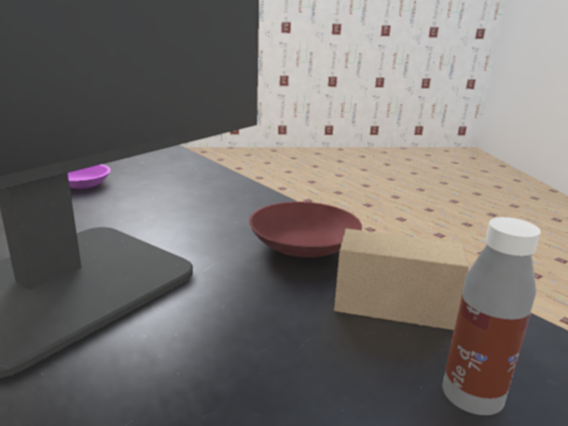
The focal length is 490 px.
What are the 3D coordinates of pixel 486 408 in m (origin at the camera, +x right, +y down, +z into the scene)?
(0.142, 0.138, 0.340)

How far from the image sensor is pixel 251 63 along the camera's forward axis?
614 mm

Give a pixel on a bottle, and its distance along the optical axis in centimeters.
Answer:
(492, 318), 31.4 centimeters

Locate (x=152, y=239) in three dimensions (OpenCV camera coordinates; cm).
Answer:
(-15.8, 3.1, 58.2)

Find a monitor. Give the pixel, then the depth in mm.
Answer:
[56, 103], 417 mm

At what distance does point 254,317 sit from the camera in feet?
1.447

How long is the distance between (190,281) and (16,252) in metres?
0.162

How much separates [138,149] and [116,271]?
12.7 centimetres

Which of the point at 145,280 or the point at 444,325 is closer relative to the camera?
the point at 444,325

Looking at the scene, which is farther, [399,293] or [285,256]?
[285,256]

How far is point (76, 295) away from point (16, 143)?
14.5 cm

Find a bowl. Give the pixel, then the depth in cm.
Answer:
[303, 227], 61.7 cm

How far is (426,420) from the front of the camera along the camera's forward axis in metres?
0.335

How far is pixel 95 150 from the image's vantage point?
46.0 centimetres

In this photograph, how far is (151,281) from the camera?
472mm

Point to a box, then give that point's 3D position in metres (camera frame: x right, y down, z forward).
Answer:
[400, 278], at (0.102, 0.057, 0.427)

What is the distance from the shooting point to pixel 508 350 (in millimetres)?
321

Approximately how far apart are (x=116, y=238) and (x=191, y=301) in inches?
6.06

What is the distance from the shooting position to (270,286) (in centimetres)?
49.2

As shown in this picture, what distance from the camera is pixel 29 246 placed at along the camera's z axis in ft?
1.442
